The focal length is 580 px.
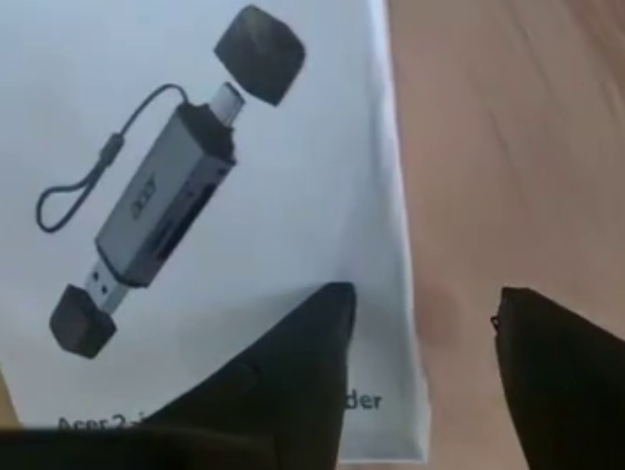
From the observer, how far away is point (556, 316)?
0.277 feet

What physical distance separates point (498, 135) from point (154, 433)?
0.067 meters

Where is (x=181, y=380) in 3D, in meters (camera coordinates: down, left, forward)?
(0.028, 0.025, 0.117)

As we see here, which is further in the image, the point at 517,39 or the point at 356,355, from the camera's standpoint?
the point at 356,355

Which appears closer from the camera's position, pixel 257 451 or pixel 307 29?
pixel 257 451

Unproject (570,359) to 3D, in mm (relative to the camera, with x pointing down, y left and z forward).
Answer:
(16, -33, 72)

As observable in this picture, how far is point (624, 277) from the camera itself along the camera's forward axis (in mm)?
85

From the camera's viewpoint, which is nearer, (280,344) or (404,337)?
(280,344)

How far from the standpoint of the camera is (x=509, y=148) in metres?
0.085

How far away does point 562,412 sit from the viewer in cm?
7.4

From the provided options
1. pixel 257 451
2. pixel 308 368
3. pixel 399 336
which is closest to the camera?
pixel 257 451

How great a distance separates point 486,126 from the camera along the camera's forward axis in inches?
3.34

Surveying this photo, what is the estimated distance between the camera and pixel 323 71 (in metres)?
0.093

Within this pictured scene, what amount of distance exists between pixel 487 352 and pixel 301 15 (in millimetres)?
65

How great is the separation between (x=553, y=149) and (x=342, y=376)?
50mm

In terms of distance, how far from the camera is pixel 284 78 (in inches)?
3.74

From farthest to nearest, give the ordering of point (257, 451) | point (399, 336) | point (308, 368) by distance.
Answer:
1. point (399, 336)
2. point (308, 368)
3. point (257, 451)

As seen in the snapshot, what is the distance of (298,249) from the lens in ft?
0.346

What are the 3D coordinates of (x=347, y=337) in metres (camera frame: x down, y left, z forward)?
(0.017, -0.006, 0.099)

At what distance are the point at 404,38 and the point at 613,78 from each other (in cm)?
3.1

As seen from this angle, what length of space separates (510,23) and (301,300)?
60 mm

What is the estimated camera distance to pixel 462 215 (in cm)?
9.2

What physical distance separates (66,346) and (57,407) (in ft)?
0.049
